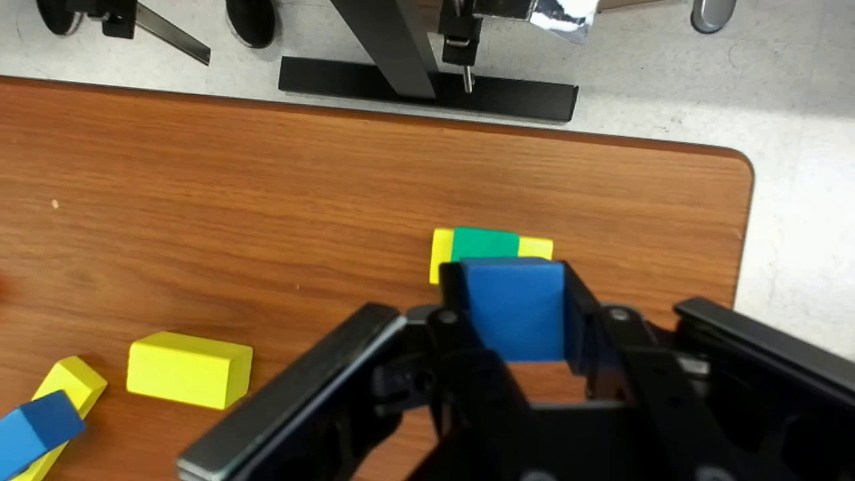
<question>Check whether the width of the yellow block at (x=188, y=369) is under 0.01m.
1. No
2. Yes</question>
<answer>1</answer>
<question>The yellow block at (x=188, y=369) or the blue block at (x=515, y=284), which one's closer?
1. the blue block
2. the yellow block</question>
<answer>1</answer>
